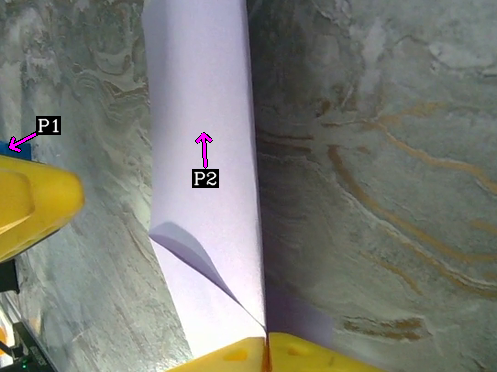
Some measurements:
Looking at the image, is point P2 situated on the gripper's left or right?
left
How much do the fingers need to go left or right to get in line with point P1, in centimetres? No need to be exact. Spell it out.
left: twenty-two centimetres
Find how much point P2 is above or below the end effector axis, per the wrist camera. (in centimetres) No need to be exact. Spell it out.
up: four centimetres
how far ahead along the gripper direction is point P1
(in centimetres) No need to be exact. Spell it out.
twenty-three centimetres
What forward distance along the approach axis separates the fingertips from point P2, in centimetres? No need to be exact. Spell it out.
six centimetres
